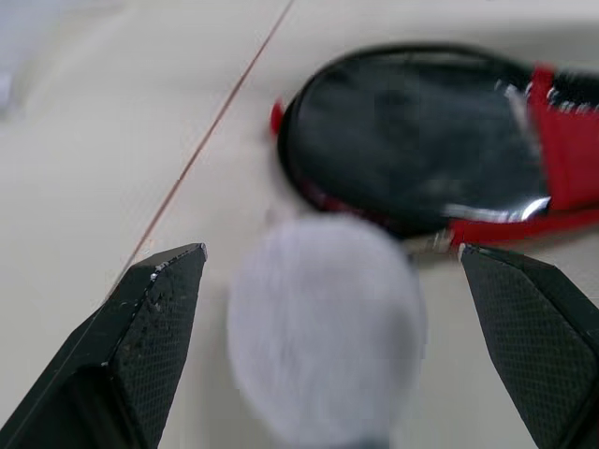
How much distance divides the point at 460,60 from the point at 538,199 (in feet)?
0.47

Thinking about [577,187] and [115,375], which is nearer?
[115,375]

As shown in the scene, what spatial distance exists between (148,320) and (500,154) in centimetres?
22.6

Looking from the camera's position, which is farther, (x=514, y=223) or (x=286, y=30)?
(x=286, y=30)

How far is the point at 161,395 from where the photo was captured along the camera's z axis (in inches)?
2.76

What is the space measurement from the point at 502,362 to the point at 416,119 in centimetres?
20.2

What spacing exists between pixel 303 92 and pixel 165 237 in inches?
5.73

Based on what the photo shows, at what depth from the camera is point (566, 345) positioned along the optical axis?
6.1 cm

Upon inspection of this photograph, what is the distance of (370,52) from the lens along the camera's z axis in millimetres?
293

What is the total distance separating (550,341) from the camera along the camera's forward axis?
0.213 ft

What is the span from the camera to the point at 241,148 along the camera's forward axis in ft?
0.83

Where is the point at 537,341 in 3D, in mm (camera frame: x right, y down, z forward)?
(45, 22, 69)

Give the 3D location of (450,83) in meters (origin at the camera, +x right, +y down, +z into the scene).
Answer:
(0.112, -0.107, 0.272)

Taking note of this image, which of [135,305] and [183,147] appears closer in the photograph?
[135,305]

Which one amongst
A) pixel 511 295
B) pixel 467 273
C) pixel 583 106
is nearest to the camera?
pixel 511 295

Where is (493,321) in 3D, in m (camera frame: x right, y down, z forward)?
(0.045, 0.022, 0.086)

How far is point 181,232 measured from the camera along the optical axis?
20.9 centimetres

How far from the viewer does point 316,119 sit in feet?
0.84

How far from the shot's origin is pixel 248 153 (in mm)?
249

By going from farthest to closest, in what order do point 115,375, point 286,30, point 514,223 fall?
1. point 286,30
2. point 514,223
3. point 115,375

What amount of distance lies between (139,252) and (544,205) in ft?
0.72

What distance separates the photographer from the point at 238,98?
0.952 ft
